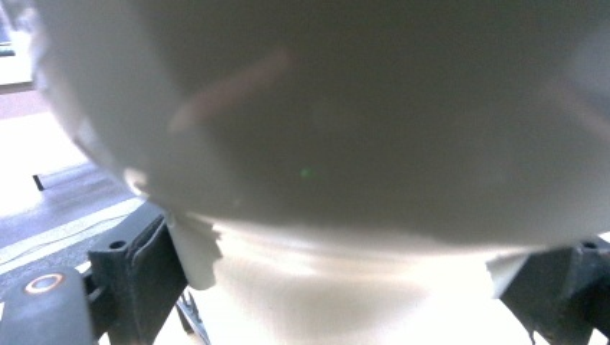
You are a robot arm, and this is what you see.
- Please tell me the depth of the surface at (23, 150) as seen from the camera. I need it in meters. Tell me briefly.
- In this image, the depth of the surface at (23, 150) is roughly 1.199 m.
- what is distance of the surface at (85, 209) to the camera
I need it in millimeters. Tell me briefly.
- The camera sees the surface at (85, 209) at a depth of 1661 mm.
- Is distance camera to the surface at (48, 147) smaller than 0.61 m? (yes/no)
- no
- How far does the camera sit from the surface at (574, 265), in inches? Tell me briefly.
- The camera sees the surface at (574, 265) at a depth of 2.5 in.
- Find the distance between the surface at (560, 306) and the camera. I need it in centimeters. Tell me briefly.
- Seen from the camera, the surface at (560, 306) lies at a depth of 6.7 cm.
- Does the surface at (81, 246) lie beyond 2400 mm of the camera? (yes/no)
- no
